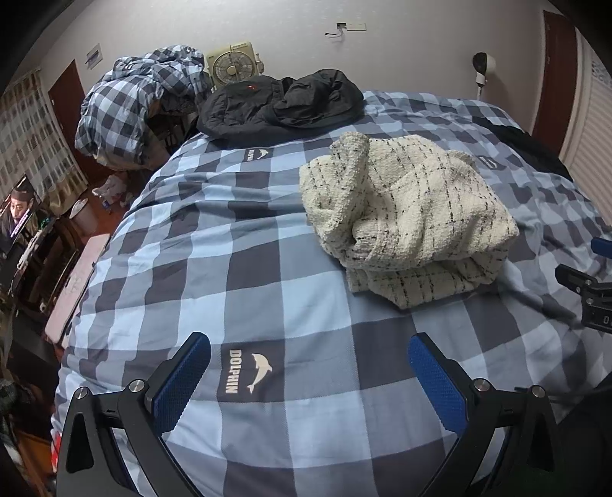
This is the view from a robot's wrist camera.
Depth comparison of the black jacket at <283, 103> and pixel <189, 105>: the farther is pixel <189, 105>.
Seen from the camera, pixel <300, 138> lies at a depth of 59 cm.
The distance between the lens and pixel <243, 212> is 40 cm.
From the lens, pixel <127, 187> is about 169 cm away.
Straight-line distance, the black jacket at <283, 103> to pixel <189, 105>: 111 cm.
